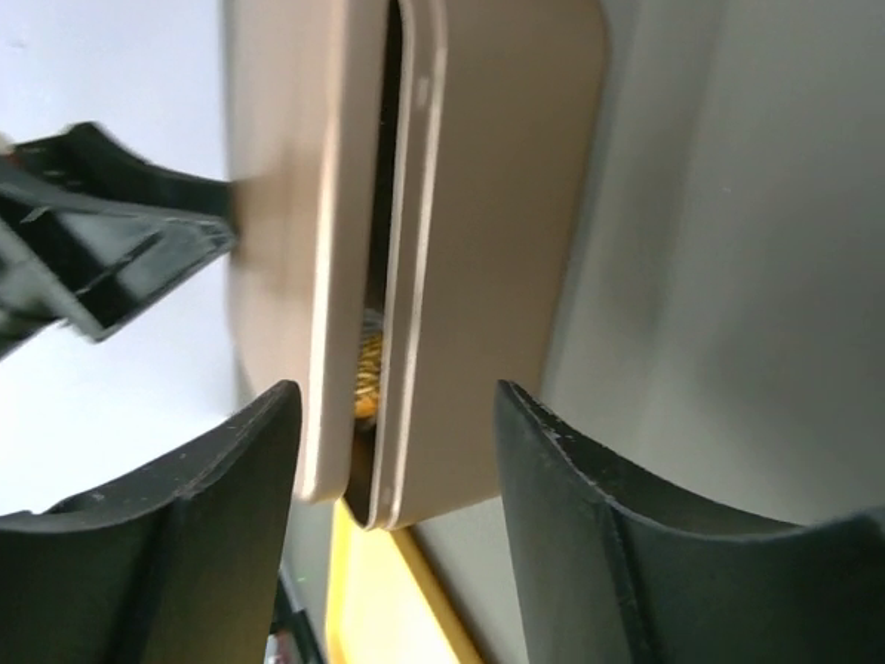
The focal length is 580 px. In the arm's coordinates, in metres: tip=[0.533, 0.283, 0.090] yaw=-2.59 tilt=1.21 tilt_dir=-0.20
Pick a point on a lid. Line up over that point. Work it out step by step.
Lid: at (310, 11)
Spot straight below the gripper: (578, 363)
Offset right in the image ≈ -0.032 m
Offset up in the image ≈ 0.098 m
Image right, in the arm's axes = (cos(yaw), sin(yaw)) = (cos(-2.59), sin(-2.59)) = (-0.852, -0.524)
Image up, in the arm's axes = (-sin(yaw), cos(yaw)) = (0.524, -0.852)
Move = offset right × image right + offset up × image up = -0.032 × (-0.852, -0.524) + 0.098 × (0.524, -0.852) = (0.079, -0.067) m
Goal = tip + move = (0.533, 0.283) + (0.079, -0.067) = (0.612, 0.216) m
Distance to move = √(0.079² + (-0.067)²) = 0.104 m
Already lined up (within 0.02 m)? 0.104 ≥ 0.02, so no
